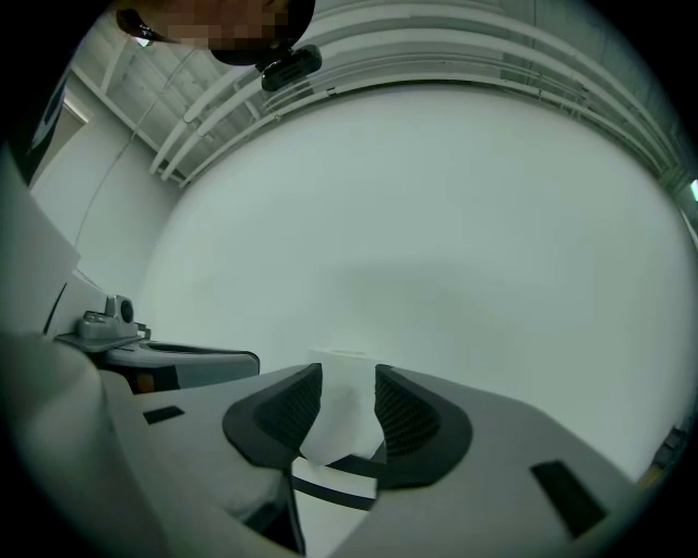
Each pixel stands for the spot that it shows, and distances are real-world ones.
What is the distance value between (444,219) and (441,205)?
0.033 meters

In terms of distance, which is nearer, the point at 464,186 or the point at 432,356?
the point at 432,356

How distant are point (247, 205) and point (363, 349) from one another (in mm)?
558

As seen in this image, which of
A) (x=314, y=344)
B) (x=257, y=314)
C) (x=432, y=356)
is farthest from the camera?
(x=257, y=314)

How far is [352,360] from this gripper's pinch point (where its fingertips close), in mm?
119

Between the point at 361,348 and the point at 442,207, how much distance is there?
26.7cm

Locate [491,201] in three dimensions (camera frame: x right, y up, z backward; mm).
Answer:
(255, 140, -229)

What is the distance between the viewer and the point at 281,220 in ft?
1.207

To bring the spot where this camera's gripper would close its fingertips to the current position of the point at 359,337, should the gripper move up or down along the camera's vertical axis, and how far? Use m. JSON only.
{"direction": "down", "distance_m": 0.029}

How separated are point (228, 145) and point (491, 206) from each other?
1.878m

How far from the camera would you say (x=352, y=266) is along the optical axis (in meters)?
0.264

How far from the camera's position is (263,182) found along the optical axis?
0.501 meters

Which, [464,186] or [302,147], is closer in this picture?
[464,186]

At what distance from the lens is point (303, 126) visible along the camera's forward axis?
677 millimetres

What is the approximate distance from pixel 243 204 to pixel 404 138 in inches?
21.59

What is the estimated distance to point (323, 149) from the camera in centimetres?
46.7

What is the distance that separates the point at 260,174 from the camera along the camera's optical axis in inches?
21.59

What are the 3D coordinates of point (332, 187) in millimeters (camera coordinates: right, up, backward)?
(-44, 213, -359)

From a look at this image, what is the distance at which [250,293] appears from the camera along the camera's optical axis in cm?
31.3

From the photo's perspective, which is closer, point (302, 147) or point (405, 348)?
point (405, 348)

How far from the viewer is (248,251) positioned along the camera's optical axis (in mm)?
368

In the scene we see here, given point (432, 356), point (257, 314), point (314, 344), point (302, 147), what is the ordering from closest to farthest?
point (432, 356) → point (314, 344) → point (257, 314) → point (302, 147)

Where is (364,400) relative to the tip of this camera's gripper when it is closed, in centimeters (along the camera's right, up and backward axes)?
(2.5, -10.7, -7.9)

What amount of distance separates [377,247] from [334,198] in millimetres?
169

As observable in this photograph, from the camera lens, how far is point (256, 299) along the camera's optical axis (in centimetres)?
30.2

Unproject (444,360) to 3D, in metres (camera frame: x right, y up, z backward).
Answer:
(0.117, -0.103, -0.178)

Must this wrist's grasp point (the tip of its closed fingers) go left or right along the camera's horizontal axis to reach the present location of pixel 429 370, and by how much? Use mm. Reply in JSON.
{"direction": "right", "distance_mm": 105}
